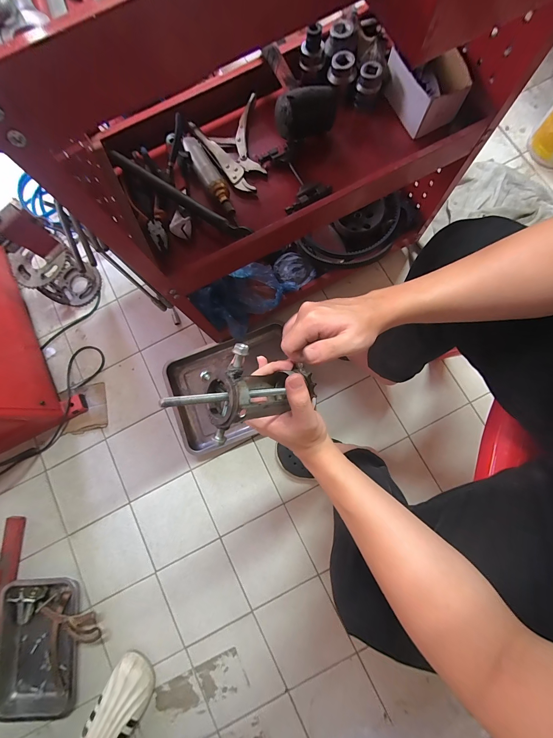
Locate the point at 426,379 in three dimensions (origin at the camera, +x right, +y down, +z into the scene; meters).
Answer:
(0.421, 0.028, 0.793)

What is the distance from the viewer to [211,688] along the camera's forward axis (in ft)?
2.328

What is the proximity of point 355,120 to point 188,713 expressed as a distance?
1.382m

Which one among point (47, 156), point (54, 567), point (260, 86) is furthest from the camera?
point (54, 567)

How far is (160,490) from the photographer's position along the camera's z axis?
31.29 inches

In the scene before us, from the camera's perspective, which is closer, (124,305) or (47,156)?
(47,156)

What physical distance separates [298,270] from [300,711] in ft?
3.630

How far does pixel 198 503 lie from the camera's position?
2.593 feet

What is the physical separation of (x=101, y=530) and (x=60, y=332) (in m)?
0.599

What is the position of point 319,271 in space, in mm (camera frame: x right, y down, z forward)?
(121, -275, 797)

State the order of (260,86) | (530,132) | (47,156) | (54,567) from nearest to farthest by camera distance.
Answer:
(47,156)
(260,86)
(54,567)
(530,132)

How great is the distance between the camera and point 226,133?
570 mm

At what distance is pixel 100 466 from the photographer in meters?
0.814

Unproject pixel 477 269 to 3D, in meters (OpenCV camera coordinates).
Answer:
(0.204, -0.101, 0.286)

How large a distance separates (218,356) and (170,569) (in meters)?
0.595

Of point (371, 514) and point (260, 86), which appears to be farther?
point (260, 86)

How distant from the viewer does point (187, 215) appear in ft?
1.734

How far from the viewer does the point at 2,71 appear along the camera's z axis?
0.187 m

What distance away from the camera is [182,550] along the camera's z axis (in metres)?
0.771

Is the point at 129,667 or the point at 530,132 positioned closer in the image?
the point at 129,667

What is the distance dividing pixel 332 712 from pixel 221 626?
319 millimetres

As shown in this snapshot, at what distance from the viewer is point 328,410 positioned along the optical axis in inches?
32.26

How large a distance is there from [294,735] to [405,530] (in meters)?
0.839
